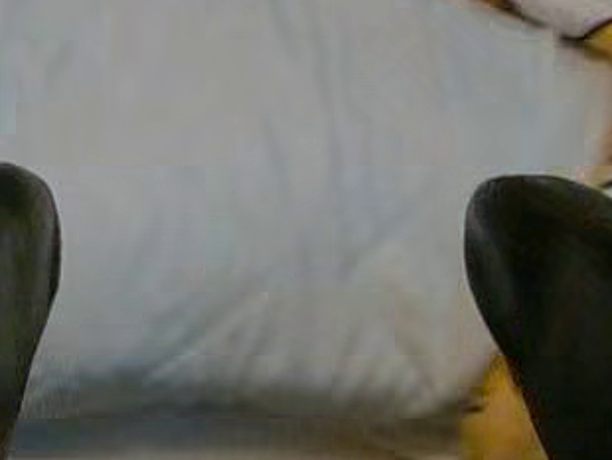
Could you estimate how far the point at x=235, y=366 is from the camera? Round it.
It's 38cm away.

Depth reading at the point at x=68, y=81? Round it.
46cm from the camera.

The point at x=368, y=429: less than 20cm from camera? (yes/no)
No.

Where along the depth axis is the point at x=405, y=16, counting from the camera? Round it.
About 60cm from the camera.

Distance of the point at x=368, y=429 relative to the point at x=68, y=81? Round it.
Around 26cm.

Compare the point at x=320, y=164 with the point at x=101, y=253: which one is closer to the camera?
I'd say the point at x=101, y=253.

